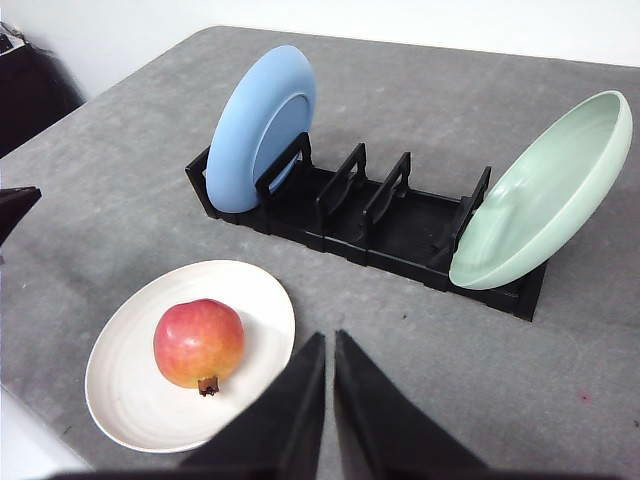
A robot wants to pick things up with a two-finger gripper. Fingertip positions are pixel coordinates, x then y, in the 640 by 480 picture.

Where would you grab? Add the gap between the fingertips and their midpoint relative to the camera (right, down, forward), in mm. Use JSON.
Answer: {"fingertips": [[164, 382], [231, 302]], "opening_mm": 90, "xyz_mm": [-117, 92, 411]}

